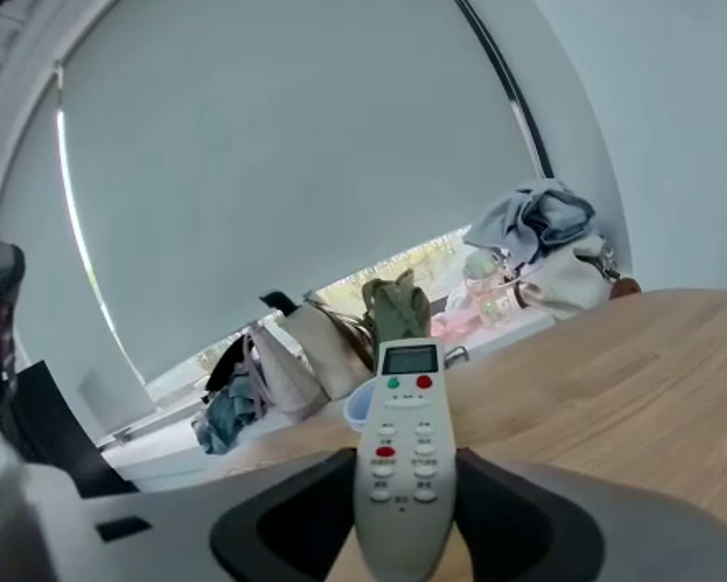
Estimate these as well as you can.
### Which sits further from the lens, point x=604, y=145 or point x=203, y=173?
point x=203, y=173

### What depth would a depth sensor at the camera report for the remote at x=401, y=467?
8.0 centimeters

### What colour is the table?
The table is light brown.

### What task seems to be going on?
Gripping a remote control.

### How distant is the remote at x=401, y=467 from point x=604, y=145?
75.1 centimeters

### how far away is point x=198, y=375 from the camera in this shot
120.2 centimeters

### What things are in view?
A remote control, black gripper jaws, a wooden table, several bags, some crumpled fabric, a light blue container and window blinds are in view.

